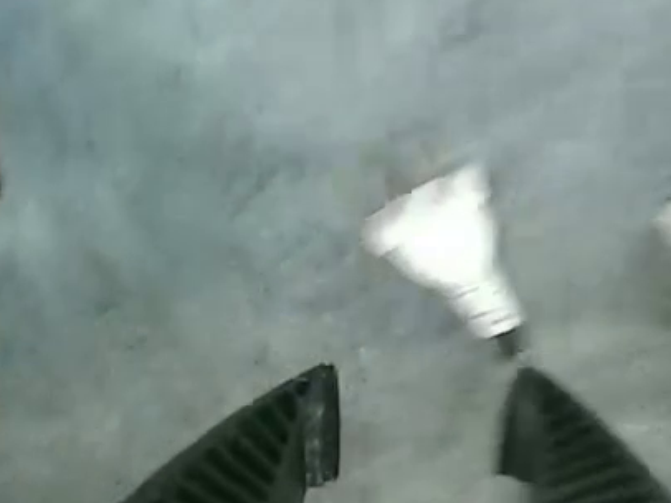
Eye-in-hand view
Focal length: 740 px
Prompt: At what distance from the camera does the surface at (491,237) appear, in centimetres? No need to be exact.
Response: The camera is 17 centimetres from the surface at (491,237).

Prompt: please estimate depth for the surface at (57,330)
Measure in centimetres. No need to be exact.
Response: 19 centimetres.

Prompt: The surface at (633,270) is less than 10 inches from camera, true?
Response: Yes

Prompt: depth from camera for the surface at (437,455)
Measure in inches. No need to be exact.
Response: It's roughly 8 inches from the lens.

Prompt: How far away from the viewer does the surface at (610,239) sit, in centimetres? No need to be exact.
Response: Looks like 16 centimetres.

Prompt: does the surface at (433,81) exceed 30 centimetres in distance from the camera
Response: No

